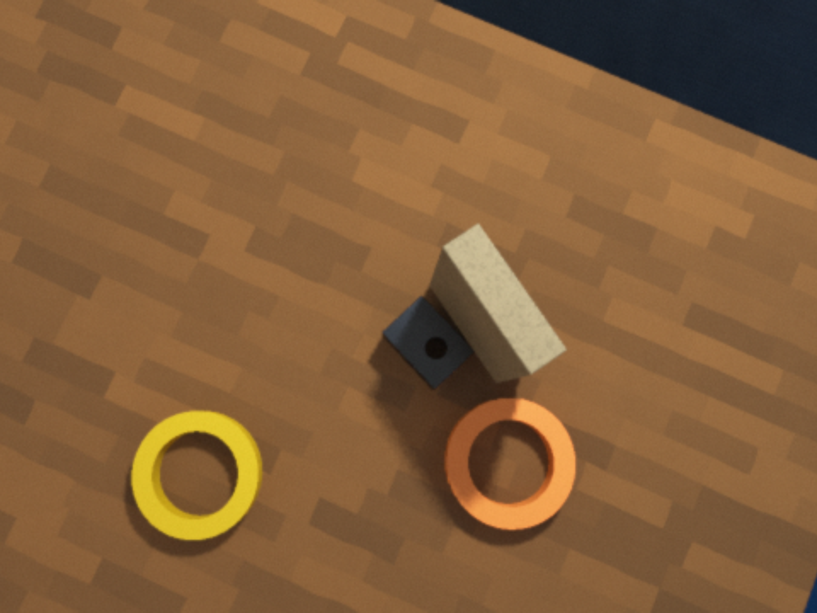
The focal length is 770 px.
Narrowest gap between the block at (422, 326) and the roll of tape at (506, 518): 36 millimeters
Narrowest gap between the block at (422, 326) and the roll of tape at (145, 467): 150 millimeters
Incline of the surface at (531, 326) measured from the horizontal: 0 deg
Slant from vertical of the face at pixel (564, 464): 90 deg
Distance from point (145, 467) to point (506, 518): 319 millimeters
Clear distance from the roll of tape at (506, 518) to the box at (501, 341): 15 millimeters
